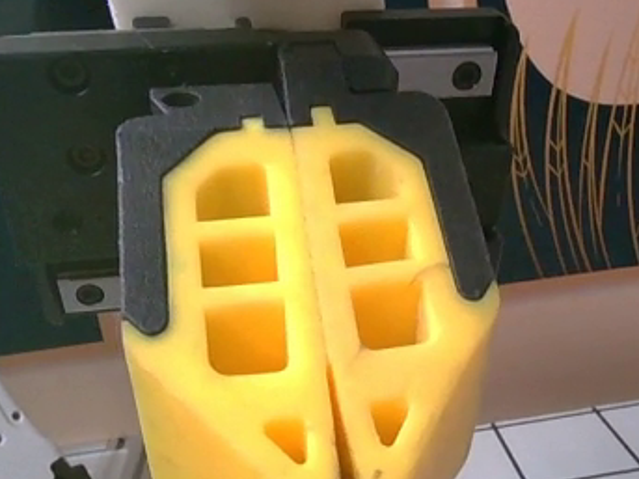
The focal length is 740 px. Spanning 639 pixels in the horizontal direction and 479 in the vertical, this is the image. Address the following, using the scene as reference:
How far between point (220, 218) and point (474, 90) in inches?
2.67

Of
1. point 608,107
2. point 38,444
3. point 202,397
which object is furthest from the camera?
point 608,107

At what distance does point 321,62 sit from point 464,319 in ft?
0.17

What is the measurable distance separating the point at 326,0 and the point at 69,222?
6.4 cm

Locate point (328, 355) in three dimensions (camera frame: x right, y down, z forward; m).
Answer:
(0.001, 0.015, 0.094)

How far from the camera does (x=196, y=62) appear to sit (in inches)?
5.05

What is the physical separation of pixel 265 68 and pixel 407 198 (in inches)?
1.51

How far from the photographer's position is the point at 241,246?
0.10 m

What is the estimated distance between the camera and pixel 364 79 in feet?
0.41

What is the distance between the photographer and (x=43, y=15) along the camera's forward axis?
0.21 m

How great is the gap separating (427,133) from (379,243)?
0.02 metres

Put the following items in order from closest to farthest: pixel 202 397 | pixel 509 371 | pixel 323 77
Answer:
pixel 202 397
pixel 323 77
pixel 509 371

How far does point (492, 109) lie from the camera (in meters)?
0.16

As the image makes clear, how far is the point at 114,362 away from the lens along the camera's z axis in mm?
741

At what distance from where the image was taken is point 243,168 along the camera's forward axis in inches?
4.37

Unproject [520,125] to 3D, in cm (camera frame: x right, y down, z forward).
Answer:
(18.9, -10.6, 69.9)

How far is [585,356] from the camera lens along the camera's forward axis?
0.76m

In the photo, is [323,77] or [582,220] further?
[582,220]

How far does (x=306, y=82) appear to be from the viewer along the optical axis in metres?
0.12

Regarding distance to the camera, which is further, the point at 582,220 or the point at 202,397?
the point at 582,220

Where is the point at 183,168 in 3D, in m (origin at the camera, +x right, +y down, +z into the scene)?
(-0.020, -0.010, 0.109)

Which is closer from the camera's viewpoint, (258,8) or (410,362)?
(410,362)

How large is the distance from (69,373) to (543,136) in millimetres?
520
